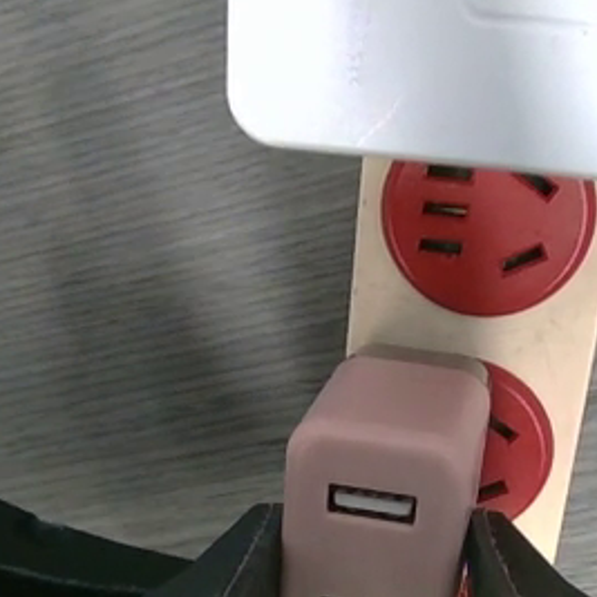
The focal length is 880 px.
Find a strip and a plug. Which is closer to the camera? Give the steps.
Strip: at (575, 390), depth ~ 15.6 cm
Plug: at (387, 501), depth ~ 12.2 cm
Compare the depths: 12.2 < 15.6
Closer: plug
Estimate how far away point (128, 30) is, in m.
0.17
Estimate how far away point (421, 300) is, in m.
0.16
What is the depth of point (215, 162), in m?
0.18
